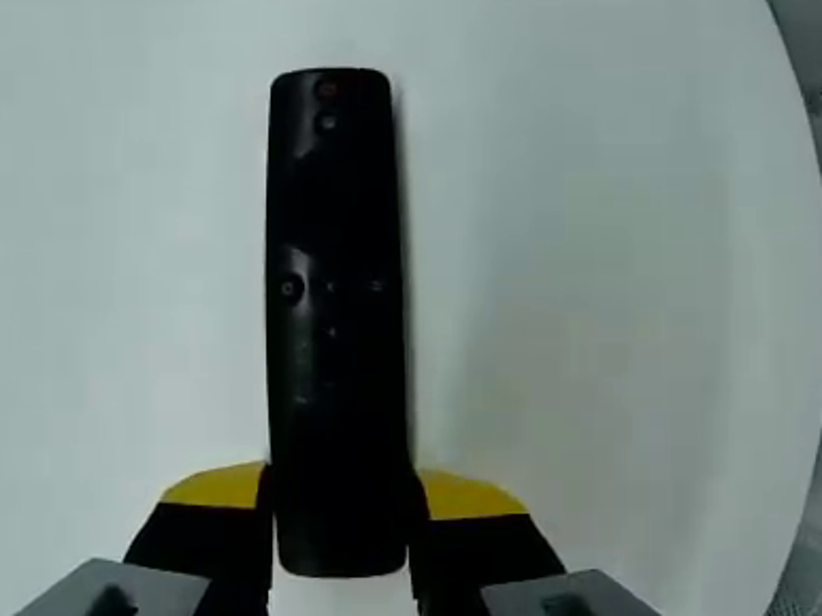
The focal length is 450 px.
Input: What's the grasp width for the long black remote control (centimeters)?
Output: 3.5 cm
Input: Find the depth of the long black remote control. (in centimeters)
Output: 10.5 cm
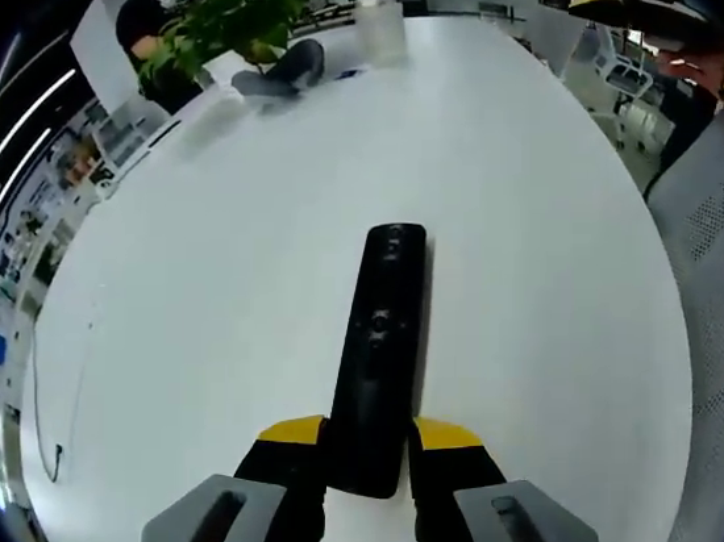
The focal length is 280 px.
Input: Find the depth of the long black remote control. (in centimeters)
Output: 10.4 cm
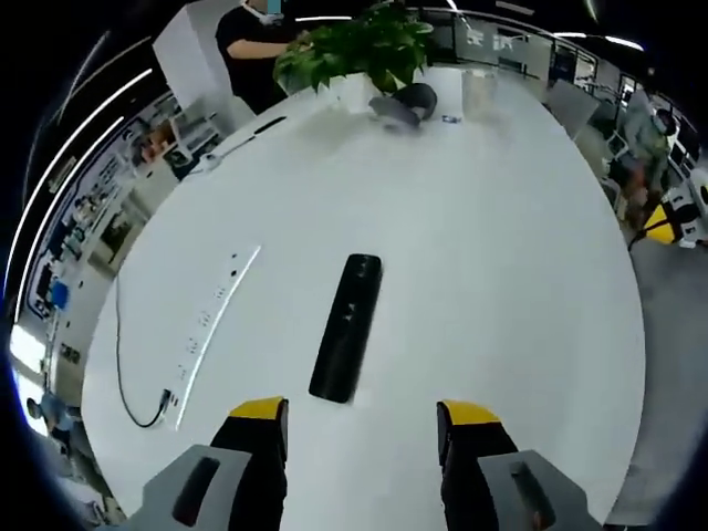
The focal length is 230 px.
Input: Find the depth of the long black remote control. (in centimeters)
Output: 19.4 cm
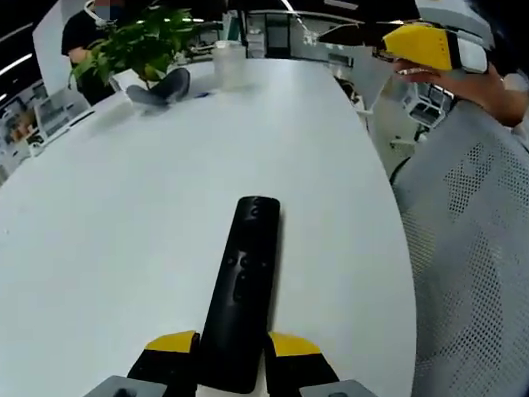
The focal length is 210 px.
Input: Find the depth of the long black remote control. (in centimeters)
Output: 10.5 cm
